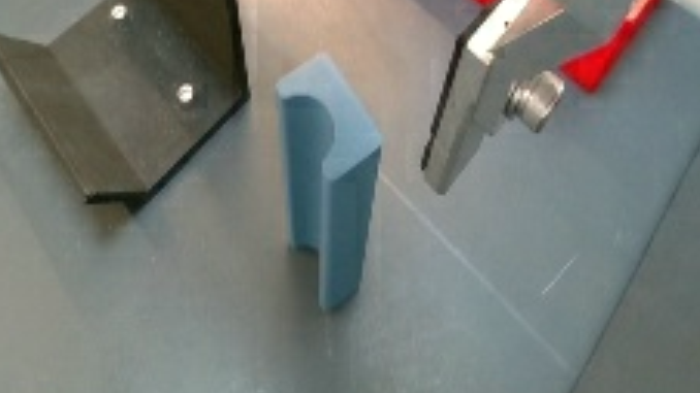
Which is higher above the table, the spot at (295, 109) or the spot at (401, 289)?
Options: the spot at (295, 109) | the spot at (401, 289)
the spot at (295, 109)
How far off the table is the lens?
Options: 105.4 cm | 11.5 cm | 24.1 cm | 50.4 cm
24.1 cm
